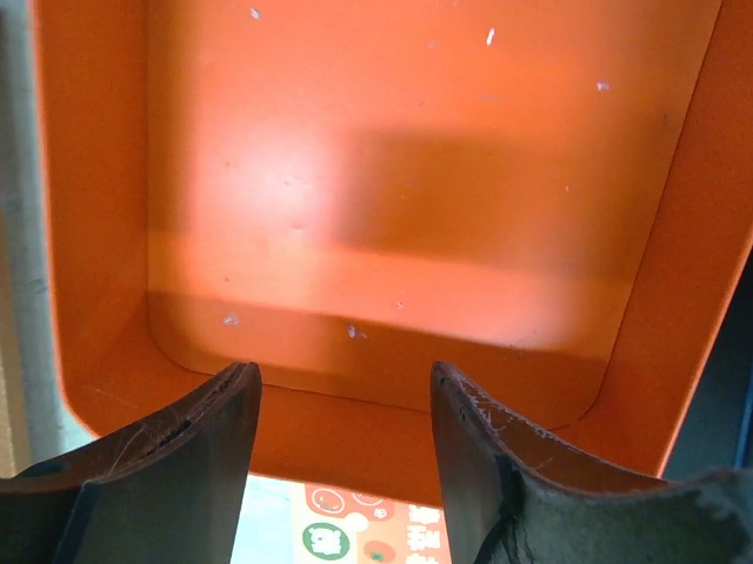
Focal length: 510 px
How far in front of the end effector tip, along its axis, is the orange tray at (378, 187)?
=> 0.067 m.
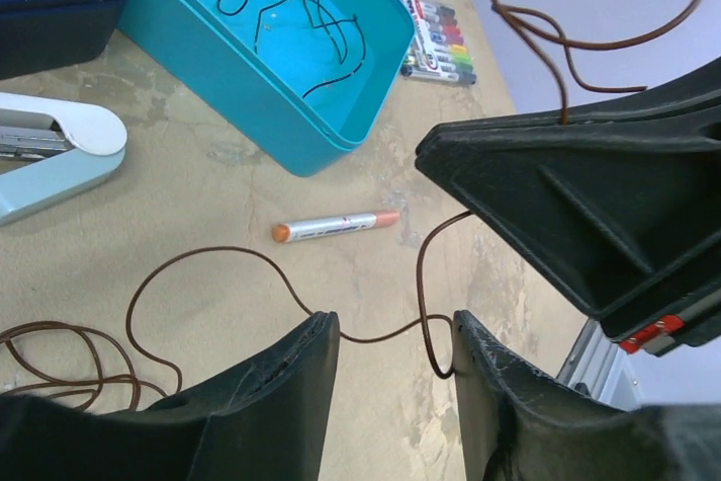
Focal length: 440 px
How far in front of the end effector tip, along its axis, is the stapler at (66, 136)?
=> 0.092 m.
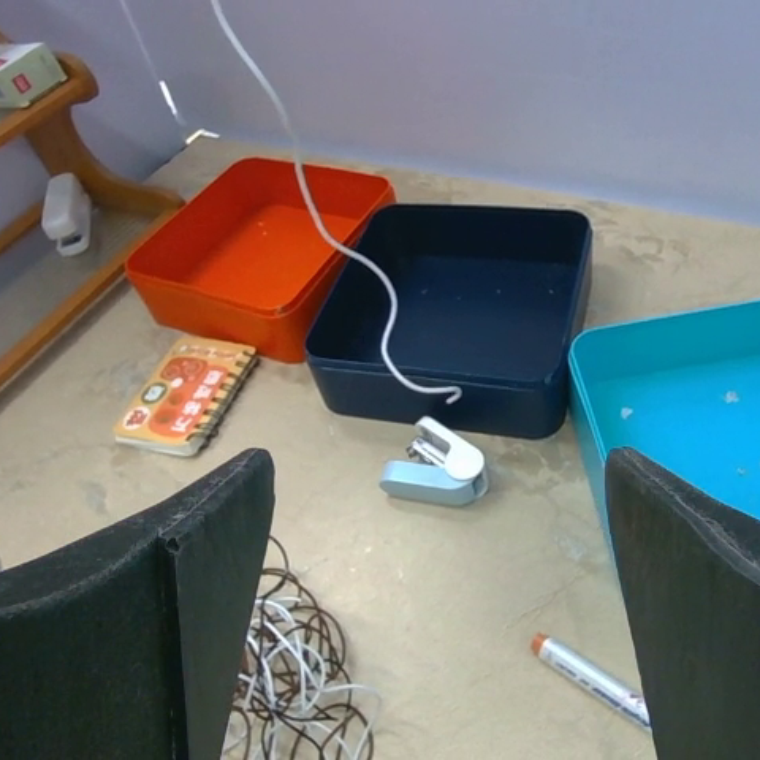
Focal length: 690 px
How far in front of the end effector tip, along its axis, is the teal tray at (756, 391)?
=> 0.212 m.
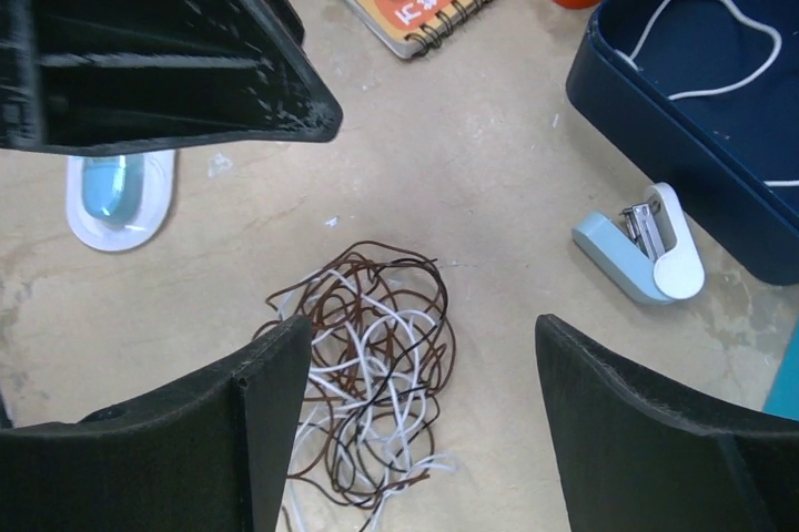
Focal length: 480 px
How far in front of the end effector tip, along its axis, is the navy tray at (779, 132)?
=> 0.164 m.
